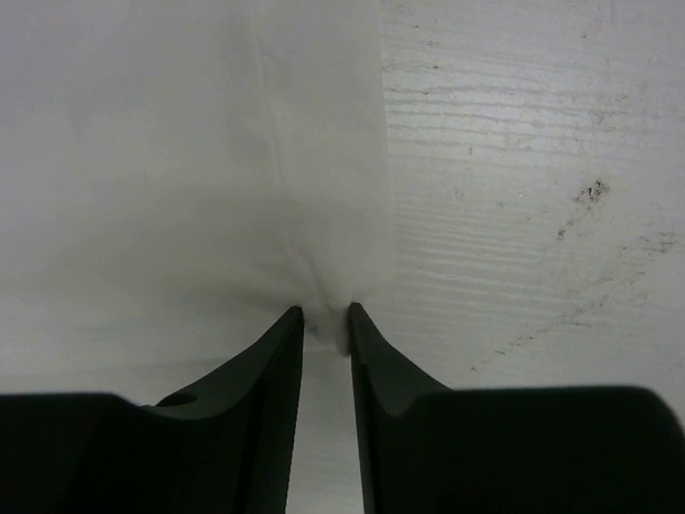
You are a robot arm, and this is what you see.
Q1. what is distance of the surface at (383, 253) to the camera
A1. 16.0 centimetres

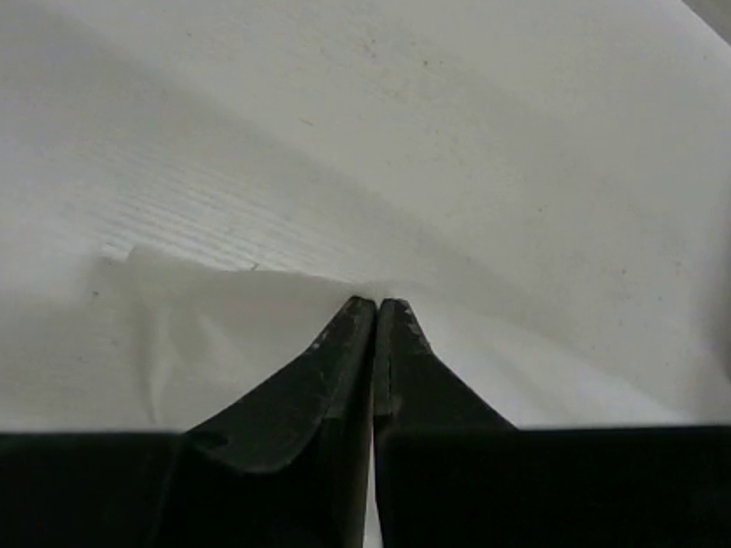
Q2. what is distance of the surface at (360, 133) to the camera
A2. 39.7 centimetres

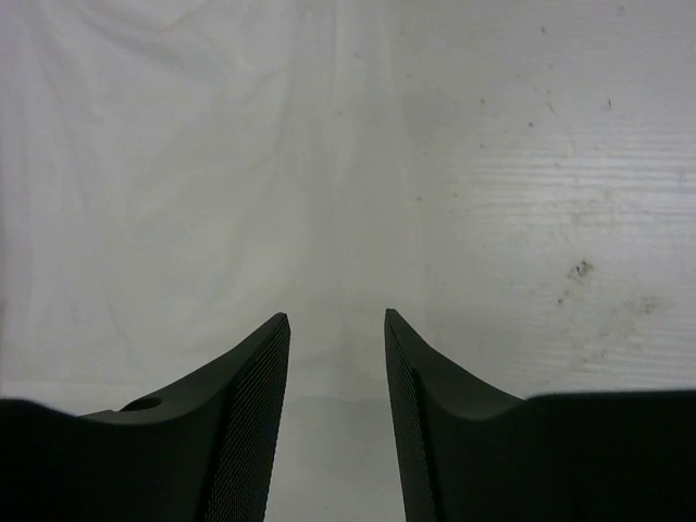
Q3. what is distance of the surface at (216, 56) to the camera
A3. 27.2 centimetres

